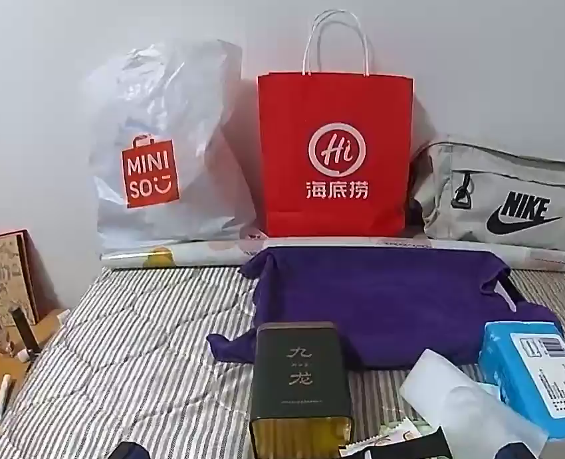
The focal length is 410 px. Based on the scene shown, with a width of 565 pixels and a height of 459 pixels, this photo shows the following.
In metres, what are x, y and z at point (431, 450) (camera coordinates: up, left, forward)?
(-0.158, -0.108, 0.251)

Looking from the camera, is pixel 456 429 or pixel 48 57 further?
pixel 48 57

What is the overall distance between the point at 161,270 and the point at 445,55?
0.609 m

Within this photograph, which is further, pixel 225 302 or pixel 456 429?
pixel 225 302

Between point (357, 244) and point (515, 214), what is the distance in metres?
0.274

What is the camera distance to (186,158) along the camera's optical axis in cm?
56.9

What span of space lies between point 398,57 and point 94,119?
51.1 cm

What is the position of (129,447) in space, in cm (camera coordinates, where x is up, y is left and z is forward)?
(-5.4, 4.2, 9.1)

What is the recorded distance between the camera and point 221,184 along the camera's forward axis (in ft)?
2.000

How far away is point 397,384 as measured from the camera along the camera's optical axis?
38.0 cm

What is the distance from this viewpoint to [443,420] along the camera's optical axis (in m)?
0.272

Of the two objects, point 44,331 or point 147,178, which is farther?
point 44,331

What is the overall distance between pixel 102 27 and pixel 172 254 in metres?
0.459

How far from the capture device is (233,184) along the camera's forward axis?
2.070 ft

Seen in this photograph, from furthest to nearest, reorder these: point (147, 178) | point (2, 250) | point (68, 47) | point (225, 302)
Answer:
point (2, 250)
point (68, 47)
point (147, 178)
point (225, 302)

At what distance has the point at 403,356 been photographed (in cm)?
38.8

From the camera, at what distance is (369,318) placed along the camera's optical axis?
18.80 inches

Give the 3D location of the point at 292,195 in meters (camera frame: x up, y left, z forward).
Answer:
(0.054, -0.015, 0.653)

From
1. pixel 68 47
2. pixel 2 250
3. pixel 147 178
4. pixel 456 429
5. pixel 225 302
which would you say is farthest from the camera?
pixel 2 250

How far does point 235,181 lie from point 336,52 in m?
0.286

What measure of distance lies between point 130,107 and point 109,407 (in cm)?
41.5

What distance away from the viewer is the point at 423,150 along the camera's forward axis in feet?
2.195

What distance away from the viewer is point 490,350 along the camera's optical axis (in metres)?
0.360
